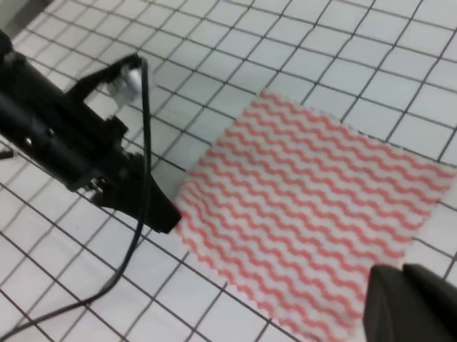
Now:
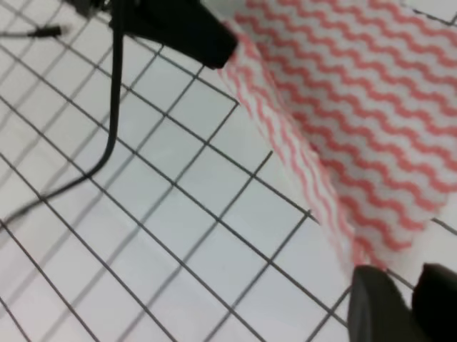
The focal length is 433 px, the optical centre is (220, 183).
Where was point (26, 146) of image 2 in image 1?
[41, 237]
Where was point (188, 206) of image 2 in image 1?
[196, 281]
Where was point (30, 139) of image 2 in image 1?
[45, 231]
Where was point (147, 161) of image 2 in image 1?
[156, 245]
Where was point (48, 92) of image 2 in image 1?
[63, 192]
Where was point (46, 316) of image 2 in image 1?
out of view
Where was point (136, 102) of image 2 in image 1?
hidden
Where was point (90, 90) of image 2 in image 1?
hidden
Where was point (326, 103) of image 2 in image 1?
[301, 196]
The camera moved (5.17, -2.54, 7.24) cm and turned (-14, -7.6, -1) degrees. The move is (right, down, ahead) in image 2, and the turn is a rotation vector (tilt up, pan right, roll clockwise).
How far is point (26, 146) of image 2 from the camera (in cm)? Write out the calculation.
In image 1: (41, 237)
Lens distortion: small
With the camera's turn undone = (41, 237) rotated by (14, 7.6, 1) degrees = (105, 128)
Disparity in x = 105 − 26 = 79 px
Pixels from centre = 105 − 220 = -115 px
Depth = (focal length × move right − pixels from centre × move ahead) / disparity = (433 × 5.17 − (-115) × 7.24) / 79 = (2238.61 − (-832.6)) / 79 = 3071.21 / 79 = 38.9 cm
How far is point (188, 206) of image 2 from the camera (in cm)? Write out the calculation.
In image 1: (196, 281)
Lens distortion: small
With the camera's turn undone = (196, 281) rotated by (14, 7.6, 1) degrees = (253, 174)
Disparity in x = 253 − 188 = 65 px
Pixels from centre = 253 − 220 = 33 px
Depth = (focal length × move right − pixels from centre × move ahead) / disparity = (433 × 5.17 − 33 × 7.24) / 65 = (2238.61 − 238.92) / 65 = 1999.69 / 65 = 30.8 cm
